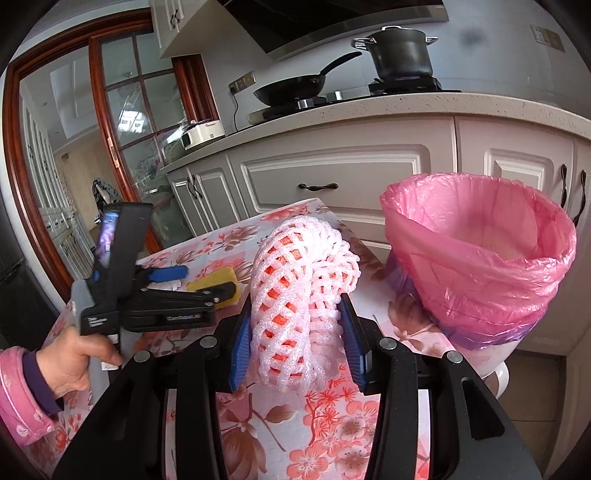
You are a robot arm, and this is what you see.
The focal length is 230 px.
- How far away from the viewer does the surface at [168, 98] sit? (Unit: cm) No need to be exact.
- 128 centimetres.
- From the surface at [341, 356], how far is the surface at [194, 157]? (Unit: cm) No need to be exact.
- 103 centimetres.
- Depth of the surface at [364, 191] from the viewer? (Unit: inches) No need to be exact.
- 21 inches.
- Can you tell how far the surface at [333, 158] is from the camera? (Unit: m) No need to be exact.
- 0.55 metres.
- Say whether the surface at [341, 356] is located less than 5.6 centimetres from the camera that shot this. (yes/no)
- No.
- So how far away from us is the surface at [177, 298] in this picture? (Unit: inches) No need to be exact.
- 7 inches.
